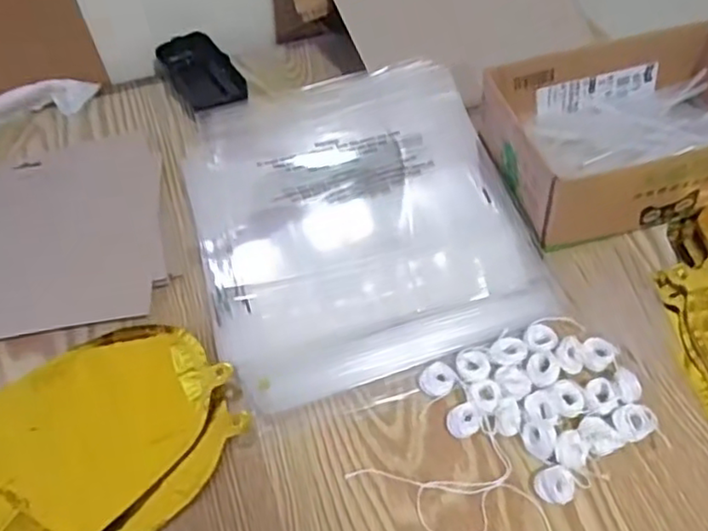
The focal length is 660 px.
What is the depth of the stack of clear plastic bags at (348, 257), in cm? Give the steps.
Edges: (217, 351), (533, 242)
Actual size ≈ 24.2 cm
Size in the image = √((533 − 217)² + (351 − 242)²) = 334 px
Depth = focal length × actual size / size in the image = 660 × 24.2 / 334 = 47.8 cm
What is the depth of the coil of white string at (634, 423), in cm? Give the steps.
Edges: (618, 433), (651, 410)
Actual size ≈ 2.2 cm
Size in the image = √((651 − 618)² + (433 − 410)²) = 40 px
Depth = focal length × actual size / size in the image = 660 × 2.2 / 40 = 36.3 cm
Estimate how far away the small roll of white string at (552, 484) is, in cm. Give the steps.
Edges: (533, 484), (575, 484)
Actual size ≈ 2.3 cm
Size in the image = 575 − 533 = 42 px
Depth = focal length × actual size / size in the image = 660 × 2.3 / 42 = 36.1 cm
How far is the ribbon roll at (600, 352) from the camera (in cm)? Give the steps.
Edges: (583, 352), (618, 352)
Actual size ≈ 2.1 cm
Size in the image = 618 − 583 = 35 px
Depth = focal length × actual size / size in the image = 660 × 2.1 / 35 = 39.6 cm
